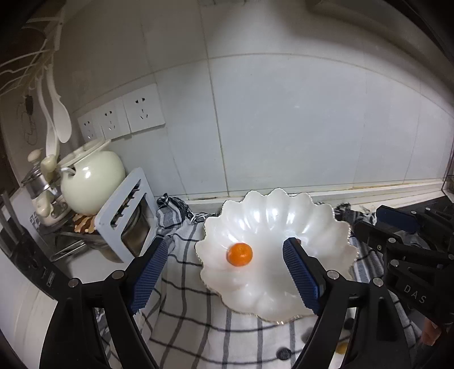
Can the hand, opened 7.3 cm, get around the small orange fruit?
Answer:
yes
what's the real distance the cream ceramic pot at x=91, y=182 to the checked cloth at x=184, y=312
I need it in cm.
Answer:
28.8 cm
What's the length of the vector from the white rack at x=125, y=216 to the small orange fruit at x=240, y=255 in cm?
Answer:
22.6 cm
